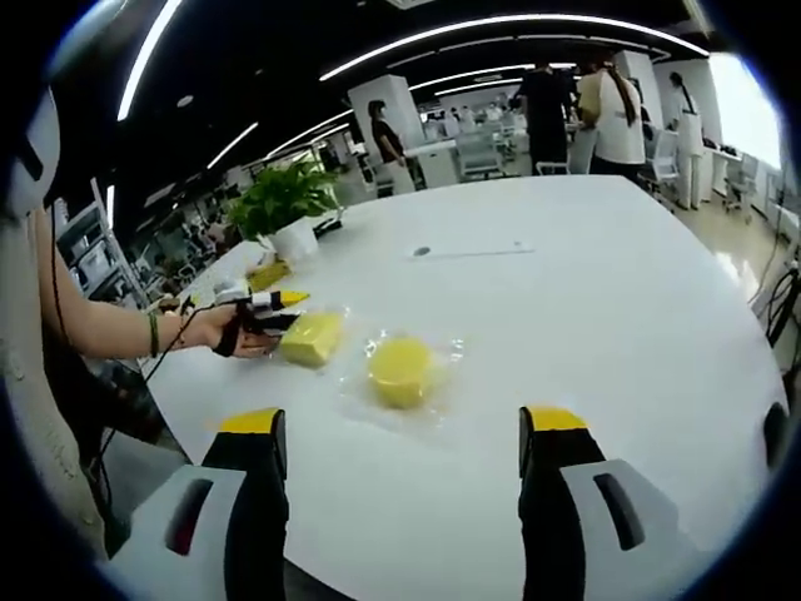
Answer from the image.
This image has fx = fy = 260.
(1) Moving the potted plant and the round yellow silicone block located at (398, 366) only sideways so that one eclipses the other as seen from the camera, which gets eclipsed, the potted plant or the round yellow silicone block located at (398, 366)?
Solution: the potted plant
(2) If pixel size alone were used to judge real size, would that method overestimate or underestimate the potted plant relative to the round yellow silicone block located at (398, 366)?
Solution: underestimate
